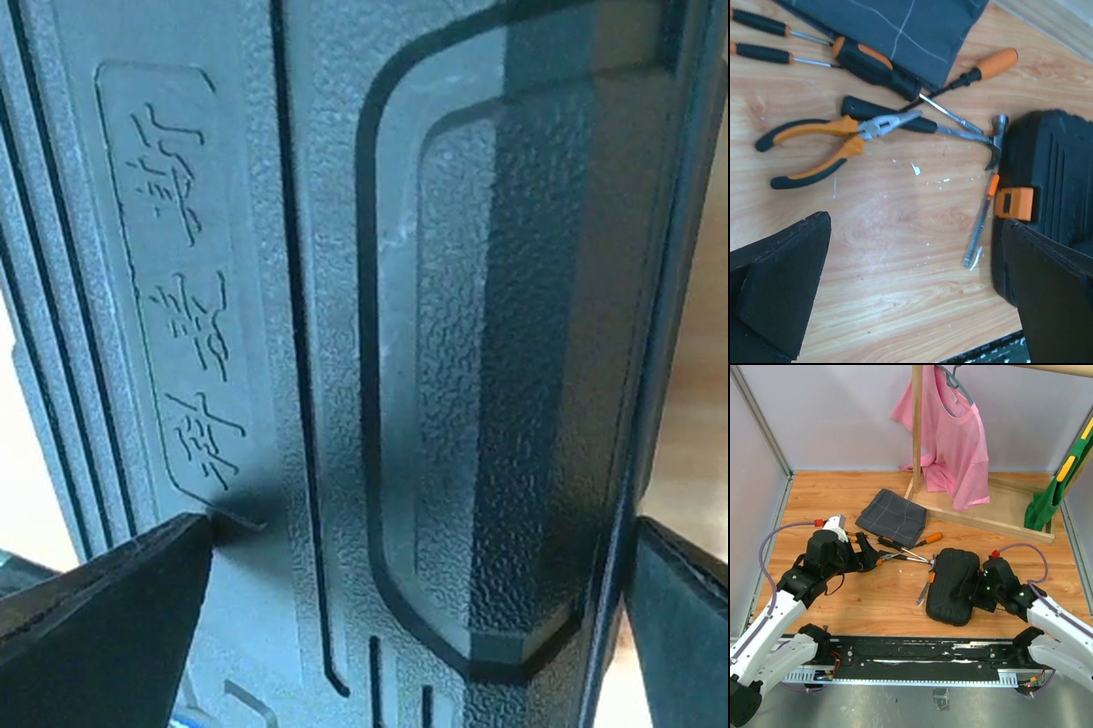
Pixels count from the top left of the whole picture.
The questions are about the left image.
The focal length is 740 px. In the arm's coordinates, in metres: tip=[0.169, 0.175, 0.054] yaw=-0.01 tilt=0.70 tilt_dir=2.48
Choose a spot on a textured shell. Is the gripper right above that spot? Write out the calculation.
Textured shell: pixel (415, 274)
Spot straight below the gripper: (414, 536)
Offset right in the picture ~ 0.020 m
Offset up in the picture ~ 0.062 m
Picture right, in the arm's axes = (cos(yaw), sin(yaw)) = (cos(-0.01), sin(-0.01)) = (1.000, -0.010)
Picture up, in the arm's axes = (-sin(yaw), cos(yaw)) = (0.010, 1.000)
Move = offset right * picture right + offset up * picture up = 0.020 * (1.000, -0.010) + 0.062 * (0.010, 1.000) = (0.021, 0.062) m
Target = tip + move = (0.169, 0.175) + (0.021, 0.062) = (0.190, 0.237) m
Distance to move = sqrt(0.021**2 + 0.062**2) = 0.065 m
Lined up (within 0.02 m)? 0.065 >= 0.02, so no
